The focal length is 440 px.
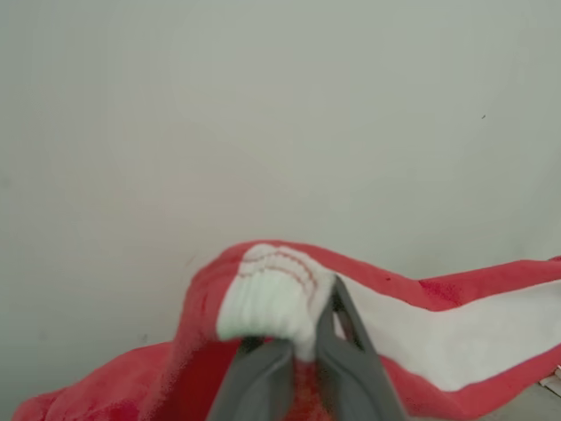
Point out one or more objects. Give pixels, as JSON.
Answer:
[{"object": "garment", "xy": [488, 332]}]

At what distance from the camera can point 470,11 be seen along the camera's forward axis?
485mm

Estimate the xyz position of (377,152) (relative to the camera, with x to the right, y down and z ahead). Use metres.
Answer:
(0.109, -0.065, 0.493)

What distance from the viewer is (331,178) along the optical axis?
465 millimetres

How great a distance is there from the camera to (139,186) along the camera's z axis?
1.112ft

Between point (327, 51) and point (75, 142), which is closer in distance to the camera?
point (75, 142)

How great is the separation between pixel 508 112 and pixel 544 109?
0.102 m

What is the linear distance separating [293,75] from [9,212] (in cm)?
24.1

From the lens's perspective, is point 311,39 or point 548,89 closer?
point 311,39

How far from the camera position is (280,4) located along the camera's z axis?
348 mm

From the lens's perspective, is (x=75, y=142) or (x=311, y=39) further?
(x=311, y=39)

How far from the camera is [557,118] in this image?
71.3 centimetres

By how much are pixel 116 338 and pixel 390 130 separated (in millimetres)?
355

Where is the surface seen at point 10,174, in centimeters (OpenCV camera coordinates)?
(-17.3, -2.3, 28.3)

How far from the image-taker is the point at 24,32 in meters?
0.258

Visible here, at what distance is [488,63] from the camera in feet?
1.801

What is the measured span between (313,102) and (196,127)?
118 mm

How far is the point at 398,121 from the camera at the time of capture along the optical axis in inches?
19.37
